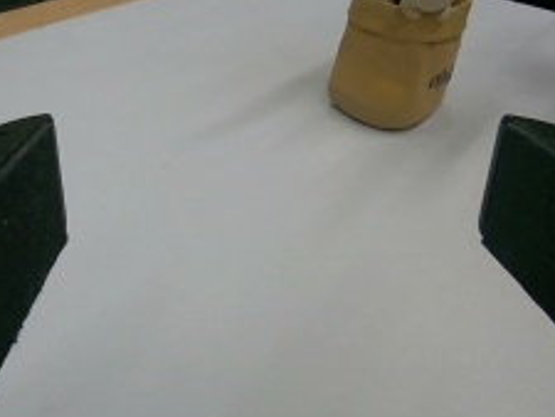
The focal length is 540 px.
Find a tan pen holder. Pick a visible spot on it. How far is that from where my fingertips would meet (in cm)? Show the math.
Where the fingertips would meet: at (257, 147), depth ~ 10.8 cm
Tan pen holder: at (398, 48), depth ~ 31.3 cm
Ahead = object depth - fingertip depth = 31.3 - 10.8 = 20.5 cm
Right of the fingertips ~ 9.1 cm
Down from the fingertips ~ -6.7 cm
Straight-line distance = sqrt(ahead**2 + right**2 + down**2) = sqrt(20.5**2 + 9.1**2 + (-6.7)**2) = 23.4 cm
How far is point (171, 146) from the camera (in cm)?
31.8
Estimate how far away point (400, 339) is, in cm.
21.7
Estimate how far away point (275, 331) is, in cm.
21.7
